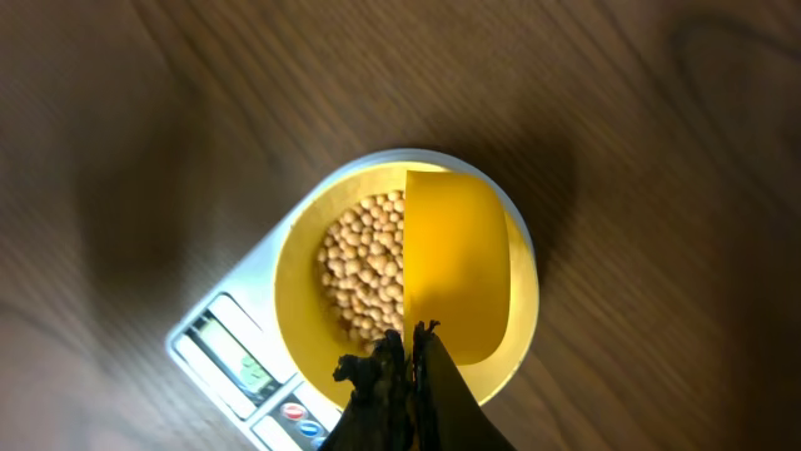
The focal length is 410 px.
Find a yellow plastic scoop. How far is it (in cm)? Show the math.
Pixel: (454, 223)
Opposite edges: (404, 268), (508, 268)
Apparent size = 508 - 404 = 104 px
Actual size ≈ 3.1 cm
Depth = focal length · actual size / apparent size = 410 · 3.1 / 104 = 12.2 cm
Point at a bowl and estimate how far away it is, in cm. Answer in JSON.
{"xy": [316, 338], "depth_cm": 20.0}
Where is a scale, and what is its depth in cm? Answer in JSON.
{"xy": [227, 348], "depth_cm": 25.1}
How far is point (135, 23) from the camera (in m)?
0.261
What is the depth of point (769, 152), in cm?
25.3
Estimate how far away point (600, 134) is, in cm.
25.5
